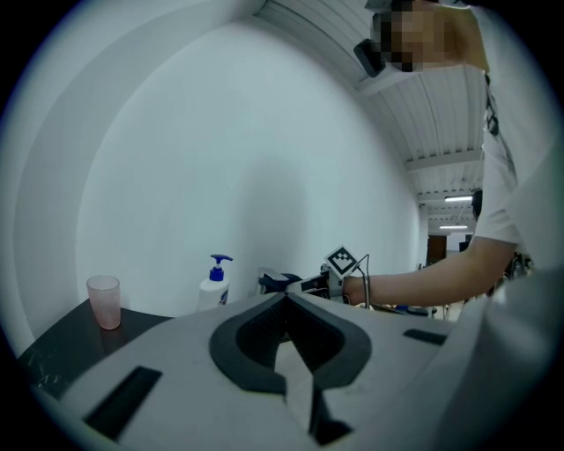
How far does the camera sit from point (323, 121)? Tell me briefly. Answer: 23.2 inches, roughly.
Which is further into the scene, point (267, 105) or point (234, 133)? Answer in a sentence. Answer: Point (267, 105) is the farther one.
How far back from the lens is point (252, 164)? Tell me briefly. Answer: 15.5 inches, roughly.
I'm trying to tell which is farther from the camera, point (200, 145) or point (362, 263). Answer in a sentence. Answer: The farther one is point (362, 263).
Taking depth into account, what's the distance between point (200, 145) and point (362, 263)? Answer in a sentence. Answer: It's about 38.2 inches.
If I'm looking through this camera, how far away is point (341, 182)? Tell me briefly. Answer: Maybe 25.0 inches.
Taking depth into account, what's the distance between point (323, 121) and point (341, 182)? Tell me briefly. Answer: Just about 13.9 inches.
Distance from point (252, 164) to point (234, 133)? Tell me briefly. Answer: About 4.7 inches.
